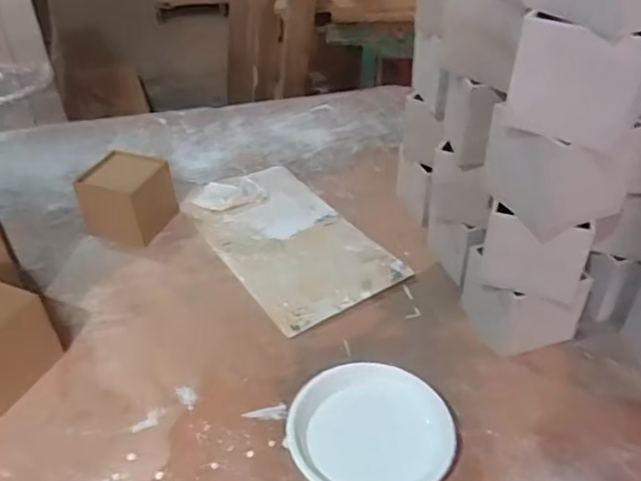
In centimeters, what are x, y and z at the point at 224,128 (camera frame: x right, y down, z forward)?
(-21.5, -25.0, 127.1)

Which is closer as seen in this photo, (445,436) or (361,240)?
(445,436)

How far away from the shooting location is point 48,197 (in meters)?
1.047

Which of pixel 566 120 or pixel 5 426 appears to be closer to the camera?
pixel 566 120

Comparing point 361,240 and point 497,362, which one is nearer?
point 497,362

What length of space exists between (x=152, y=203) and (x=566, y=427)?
68.9 cm

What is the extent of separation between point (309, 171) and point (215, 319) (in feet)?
1.413

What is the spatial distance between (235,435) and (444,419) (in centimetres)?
24.1

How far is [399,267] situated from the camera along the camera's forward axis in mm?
885

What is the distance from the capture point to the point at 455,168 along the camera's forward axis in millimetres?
772

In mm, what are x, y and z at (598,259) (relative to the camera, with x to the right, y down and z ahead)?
(367, 25, 748)

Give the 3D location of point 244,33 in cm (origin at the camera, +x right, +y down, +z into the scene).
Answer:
(-30.7, -83.9, 229.3)

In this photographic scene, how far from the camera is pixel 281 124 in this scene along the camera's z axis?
1.272 meters

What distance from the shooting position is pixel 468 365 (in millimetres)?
742

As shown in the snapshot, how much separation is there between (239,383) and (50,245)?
1.464 feet

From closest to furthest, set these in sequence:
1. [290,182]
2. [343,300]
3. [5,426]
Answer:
[5,426] → [343,300] → [290,182]

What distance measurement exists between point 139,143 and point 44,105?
3.391ft

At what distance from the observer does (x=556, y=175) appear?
0.588 m

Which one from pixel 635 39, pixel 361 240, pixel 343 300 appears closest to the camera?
pixel 635 39

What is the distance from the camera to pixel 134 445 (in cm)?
65.3

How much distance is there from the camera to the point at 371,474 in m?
0.561

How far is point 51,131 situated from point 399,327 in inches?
36.77

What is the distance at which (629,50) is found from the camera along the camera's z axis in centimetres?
48.5
